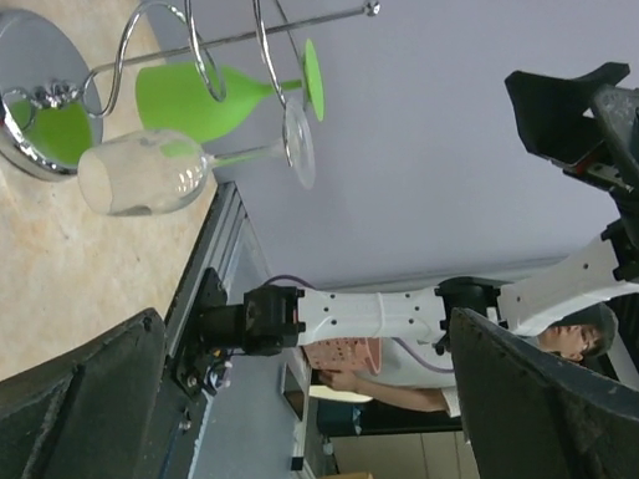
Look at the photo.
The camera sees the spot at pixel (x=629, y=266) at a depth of 19.3in.
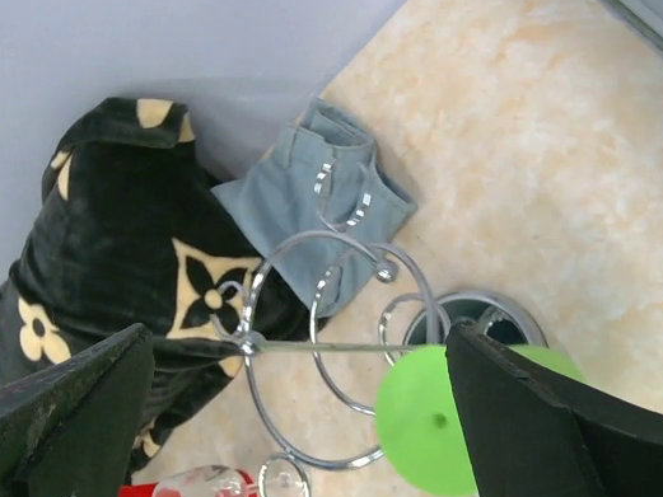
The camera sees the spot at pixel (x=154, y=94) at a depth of 24.2in.
